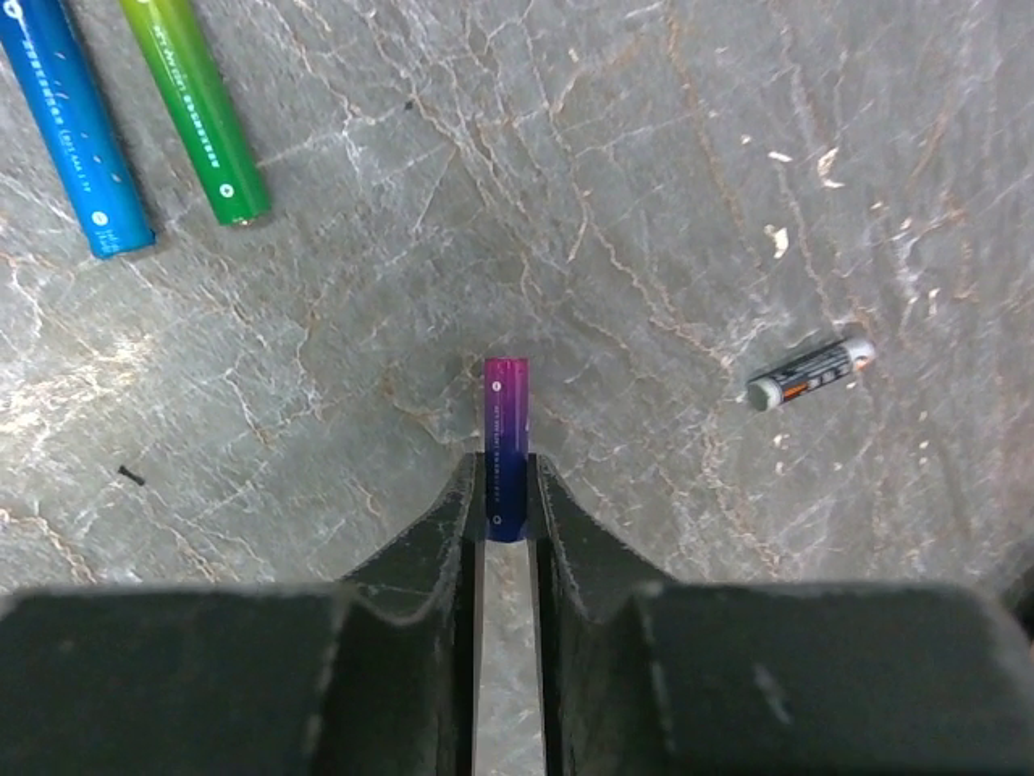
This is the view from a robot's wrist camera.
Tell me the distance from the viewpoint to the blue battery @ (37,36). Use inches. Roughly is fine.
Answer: Estimated at 4 inches.
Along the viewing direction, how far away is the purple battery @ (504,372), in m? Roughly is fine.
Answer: About 0.14 meters.
